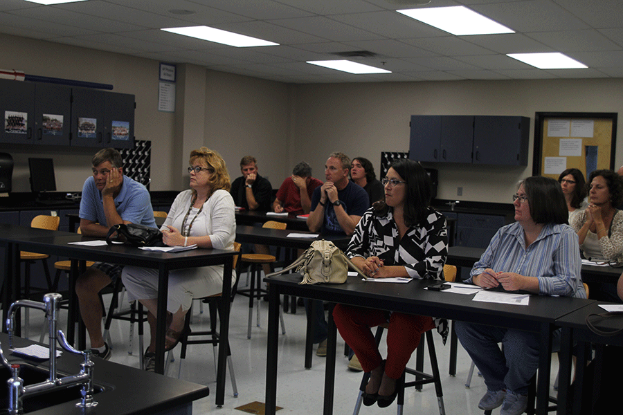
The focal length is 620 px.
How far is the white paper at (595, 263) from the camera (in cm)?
409.8
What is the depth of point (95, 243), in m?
3.693
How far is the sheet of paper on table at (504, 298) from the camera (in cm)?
258.8
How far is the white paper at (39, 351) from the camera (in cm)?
176.2
